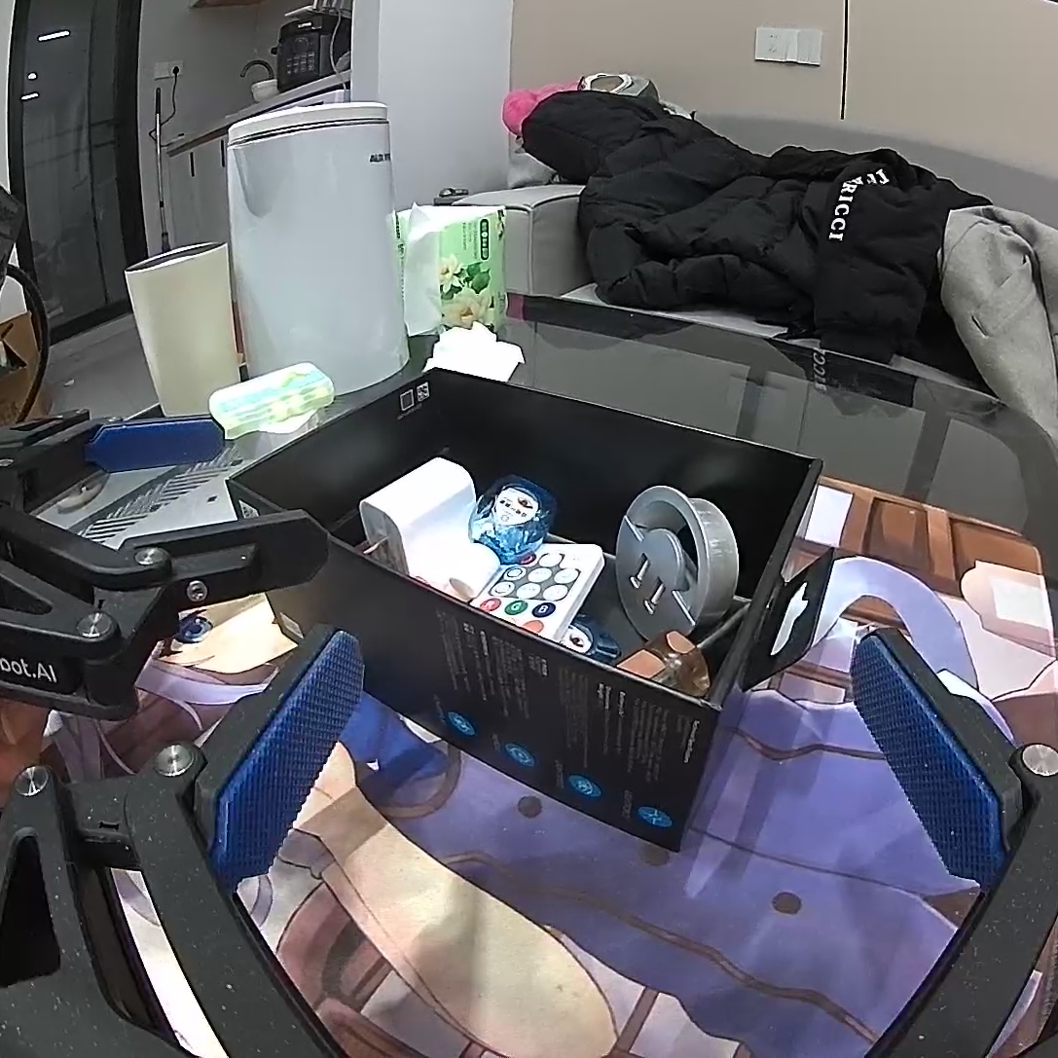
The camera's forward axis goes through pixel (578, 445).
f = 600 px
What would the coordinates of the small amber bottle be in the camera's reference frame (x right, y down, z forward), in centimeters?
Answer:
(2.1, 6.1, 18.3)
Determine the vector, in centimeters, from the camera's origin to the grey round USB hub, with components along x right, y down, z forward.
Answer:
(2.5, 2.8, 20.9)
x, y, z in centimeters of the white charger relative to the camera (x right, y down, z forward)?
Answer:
(-7.2, 1.6, 22.7)
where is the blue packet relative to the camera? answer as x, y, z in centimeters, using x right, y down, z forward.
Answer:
(-3.5, 2.0, 23.1)
